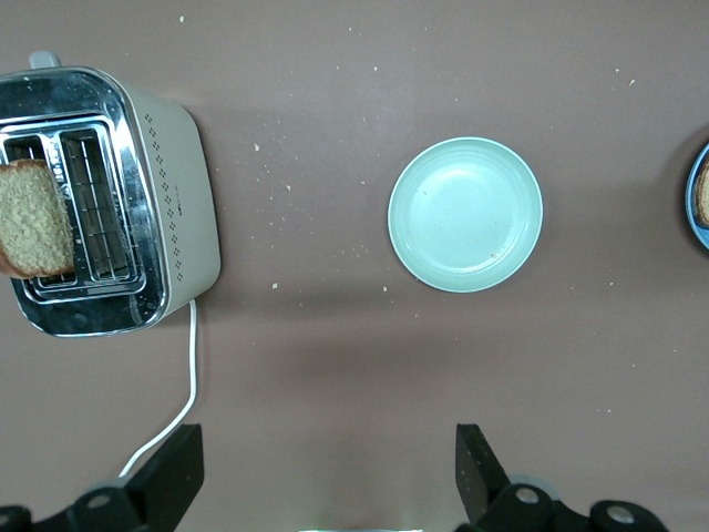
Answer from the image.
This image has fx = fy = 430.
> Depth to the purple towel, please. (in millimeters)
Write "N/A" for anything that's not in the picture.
N/A
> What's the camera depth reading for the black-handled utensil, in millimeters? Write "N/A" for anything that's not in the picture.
N/A
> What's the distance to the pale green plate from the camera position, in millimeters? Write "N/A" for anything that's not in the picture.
Approximately 567 mm
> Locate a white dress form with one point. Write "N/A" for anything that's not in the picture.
N/A
